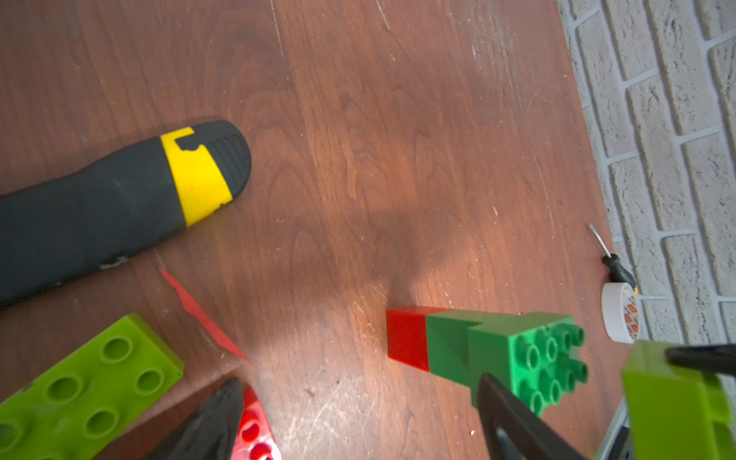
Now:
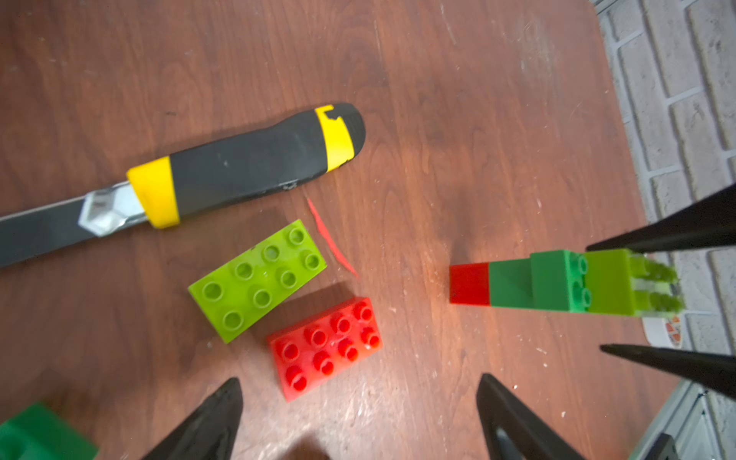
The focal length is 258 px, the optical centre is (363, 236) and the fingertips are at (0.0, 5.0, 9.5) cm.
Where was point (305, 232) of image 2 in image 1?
[136, 334]
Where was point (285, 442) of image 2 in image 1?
out of view
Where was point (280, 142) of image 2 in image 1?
[87, 198]
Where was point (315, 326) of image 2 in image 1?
out of view
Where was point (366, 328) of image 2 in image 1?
[256, 447]
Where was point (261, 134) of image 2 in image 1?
[50, 190]
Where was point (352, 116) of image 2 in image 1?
[227, 140]
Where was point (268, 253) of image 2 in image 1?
[56, 391]
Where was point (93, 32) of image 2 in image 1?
out of view
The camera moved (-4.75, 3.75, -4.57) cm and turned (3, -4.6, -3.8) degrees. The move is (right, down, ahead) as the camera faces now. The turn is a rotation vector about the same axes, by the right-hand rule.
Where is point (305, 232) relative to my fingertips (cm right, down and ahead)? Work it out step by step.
Same point in image 1: (136, 334)
Lens distortion: small
With the camera's turn undone = (136, 334) rotated by (-3, 4.6, 3.8) degrees = (161, 329)
Shift in x = 161 − 305 = -144 px
Pixels from centre = 161 − 363 = -202 px
Depth = (focal length × move right − pixels from centre × move ahead) ÷ shift = (258 × (-4.75) − (-202) × (-4.57)) ÷ (-144) = (-1225.5 − 923.14) ÷ (-144) = -2148.64 ÷ (-144) = 14.9 cm
Right of the camera = (x − centre x) × depth ÷ focal length = (305 − 363) × 14.9 ÷ 258 = -3.3 cm
Down from the camera = (y − centre y) × depth ÷ focal length = (232 − 236) × 14.9 ÷ 258 = -0.2 cm
Offset = (right, down, depth) − fingertips = (-3.3, -0.2, 14.9) − (0.0, 5.0, 9.5) = (-3.3, -5.2, 5.4) cm
If I closed now, would that point be between the fingertips? no
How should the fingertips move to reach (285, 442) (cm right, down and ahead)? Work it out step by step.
Same point in image 1: out of view, so can't triangulate
Depth ≈ 14.7 cm
Right of the camera ≈ -4.4 cm
Down from the camera ≈ 11.0 cm
Offset = (right, down, depth) − fingertips = (-4.4, 11.0, 14.7) − (0.0, 5.0, 9.5) = (-4.4, 6.0, 5.2) cm
If I closed now, would that point be between the fingertips? no
